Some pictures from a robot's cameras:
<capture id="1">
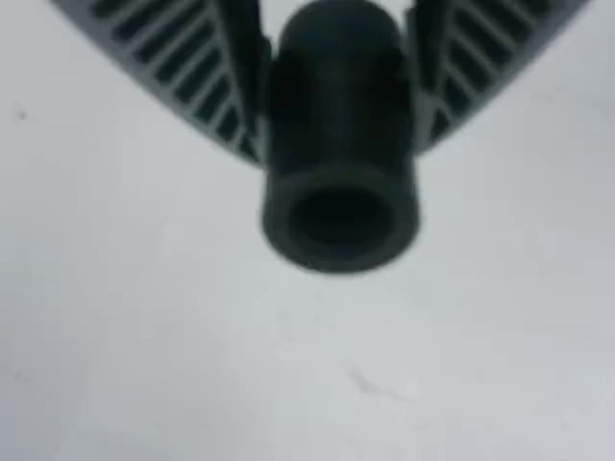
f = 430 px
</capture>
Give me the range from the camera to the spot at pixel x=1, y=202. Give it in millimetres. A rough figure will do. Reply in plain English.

The camera sees the spot at pixel x=1, y=202 at a depth of 203 mm.

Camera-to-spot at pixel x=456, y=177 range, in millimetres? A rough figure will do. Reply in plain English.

Relative to the camera, the spot at pixel x=456, y=177 sits at a depth of 205 mm.

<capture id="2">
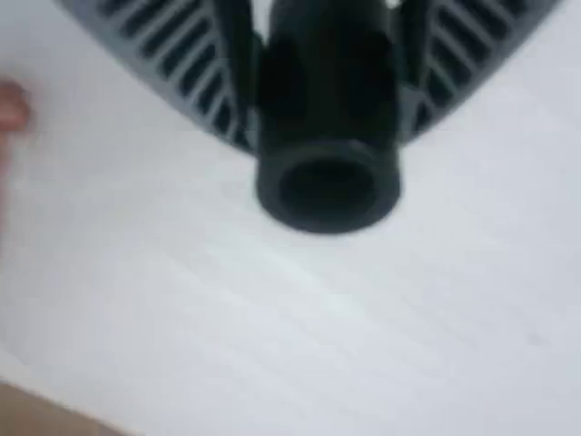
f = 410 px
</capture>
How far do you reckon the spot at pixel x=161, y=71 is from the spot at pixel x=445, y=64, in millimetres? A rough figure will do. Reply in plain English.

Going straight from the spot at pixel x=161, y=71 to the spot at pixel x=445, y=64 covers 43 mm.

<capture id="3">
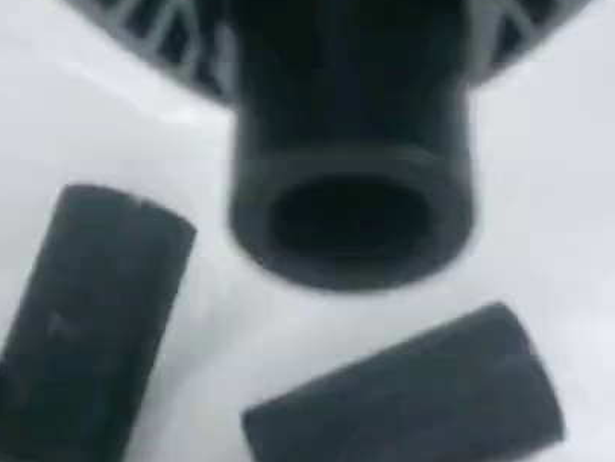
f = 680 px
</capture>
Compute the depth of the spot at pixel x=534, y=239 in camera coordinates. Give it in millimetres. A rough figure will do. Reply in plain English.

The spot at pixel x=534, y=239 is at a depth of 184 mm.

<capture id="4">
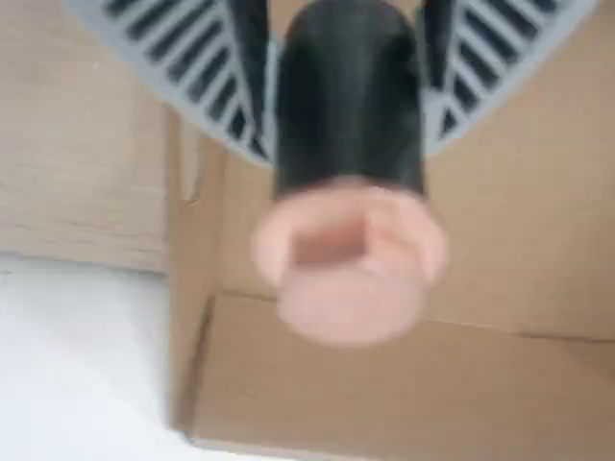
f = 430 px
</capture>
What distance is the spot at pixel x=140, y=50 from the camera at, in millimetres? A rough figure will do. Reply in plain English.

From the lens, the spot at pixel x=140, y=50 is about 92 mm away.

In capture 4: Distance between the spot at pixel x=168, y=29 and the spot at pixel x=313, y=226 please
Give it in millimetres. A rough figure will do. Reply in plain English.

The spot at pixel x=168, y=29 and the spot at pixel x=313, y=226 are 52 mm apart.

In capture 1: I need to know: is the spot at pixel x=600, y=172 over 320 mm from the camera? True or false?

False

